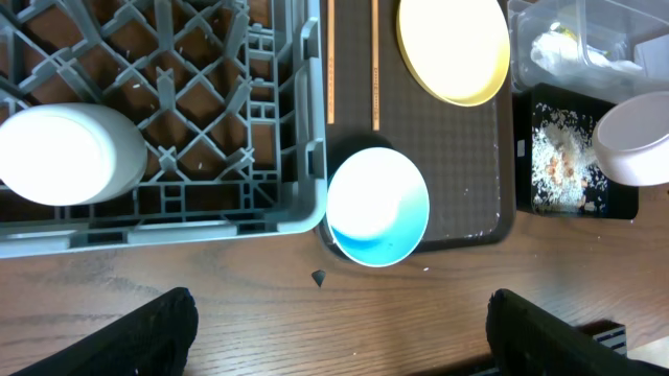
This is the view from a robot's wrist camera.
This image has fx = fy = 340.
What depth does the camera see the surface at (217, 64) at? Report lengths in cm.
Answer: 31.2cm
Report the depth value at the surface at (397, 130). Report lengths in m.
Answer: 0.409m
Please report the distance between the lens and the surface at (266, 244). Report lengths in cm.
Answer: 34.3cm
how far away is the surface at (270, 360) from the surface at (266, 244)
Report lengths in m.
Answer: 0.118m
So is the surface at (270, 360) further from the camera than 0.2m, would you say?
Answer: Yes
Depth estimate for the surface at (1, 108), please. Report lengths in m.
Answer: 0.249m
